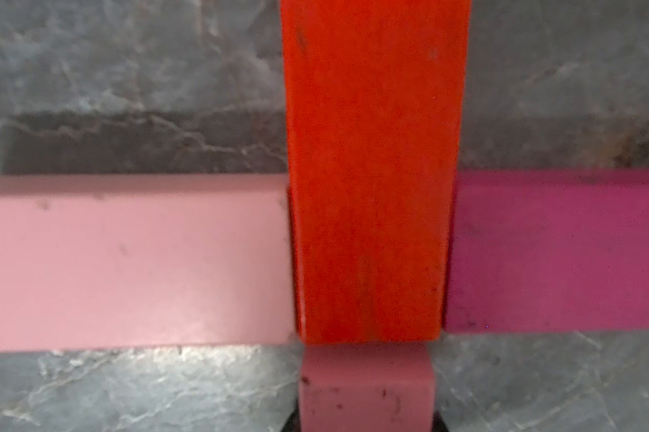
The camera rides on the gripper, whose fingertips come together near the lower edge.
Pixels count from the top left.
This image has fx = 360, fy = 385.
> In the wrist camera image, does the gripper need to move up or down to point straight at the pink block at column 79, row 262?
up
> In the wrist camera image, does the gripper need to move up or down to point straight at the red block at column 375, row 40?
up
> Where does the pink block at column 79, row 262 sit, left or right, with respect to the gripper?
left
